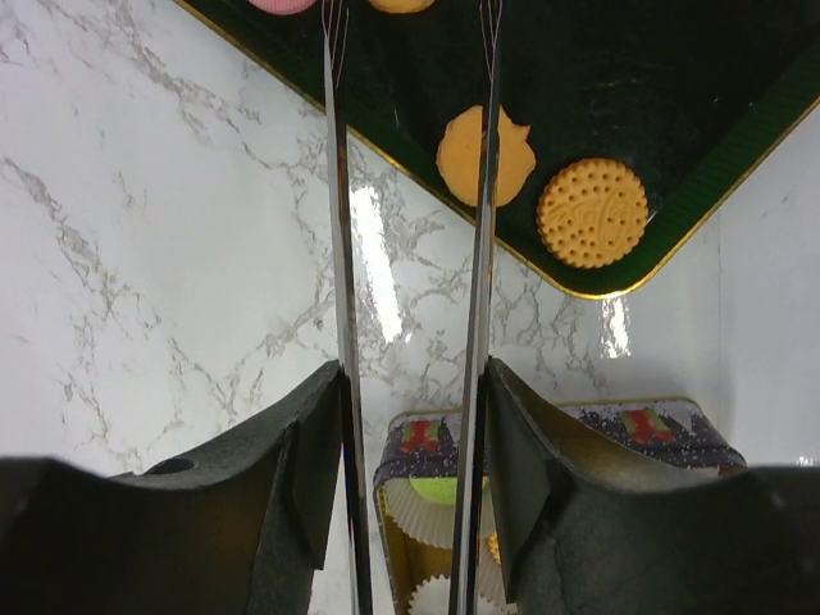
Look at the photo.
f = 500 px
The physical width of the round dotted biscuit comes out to 0.05 m.
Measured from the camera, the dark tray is 0.21 m away.
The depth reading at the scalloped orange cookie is 0.21 m.
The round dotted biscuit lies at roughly 0.22 m from the camera.
